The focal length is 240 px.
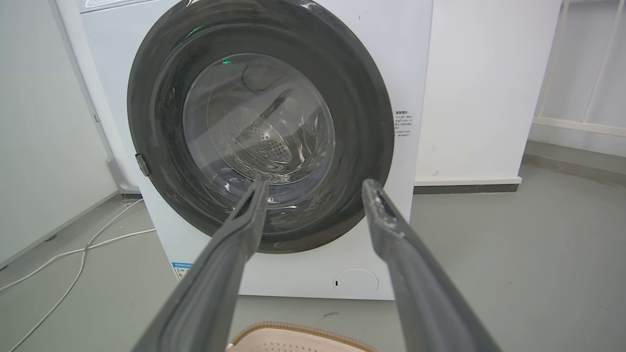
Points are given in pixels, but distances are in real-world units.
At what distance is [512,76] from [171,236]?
128.1 centimetres

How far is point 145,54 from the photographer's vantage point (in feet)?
1.352

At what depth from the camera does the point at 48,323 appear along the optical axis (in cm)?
67.5

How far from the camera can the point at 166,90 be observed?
17.67 inches

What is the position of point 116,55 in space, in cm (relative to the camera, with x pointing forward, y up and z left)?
(44.3, 21.7, 36.4)

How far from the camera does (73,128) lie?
108.8 cm

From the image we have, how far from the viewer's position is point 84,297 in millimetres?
764

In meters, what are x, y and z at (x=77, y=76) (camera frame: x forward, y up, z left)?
(1.091, 0.447, 1.091)

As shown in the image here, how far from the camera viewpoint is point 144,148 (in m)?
0.491

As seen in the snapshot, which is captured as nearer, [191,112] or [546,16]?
[191,112]

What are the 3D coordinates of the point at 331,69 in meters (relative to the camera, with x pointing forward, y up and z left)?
(0.382, 0.162, -0.033)

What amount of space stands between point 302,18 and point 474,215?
1022 mm

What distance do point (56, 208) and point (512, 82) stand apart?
1.954m

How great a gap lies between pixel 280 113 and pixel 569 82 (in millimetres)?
1404

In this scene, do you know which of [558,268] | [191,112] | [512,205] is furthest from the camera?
[512,205]

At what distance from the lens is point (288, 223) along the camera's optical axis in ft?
1.739

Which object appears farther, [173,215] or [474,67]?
[474,67]

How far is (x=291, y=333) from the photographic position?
18.74 inches

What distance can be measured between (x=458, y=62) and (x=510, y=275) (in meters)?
0.751

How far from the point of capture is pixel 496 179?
3.531 ft

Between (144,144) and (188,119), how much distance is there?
0.105 meters

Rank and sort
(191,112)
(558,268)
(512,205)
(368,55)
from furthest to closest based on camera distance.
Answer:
(512,205) > (558,268) > (191,112) > (368,55)
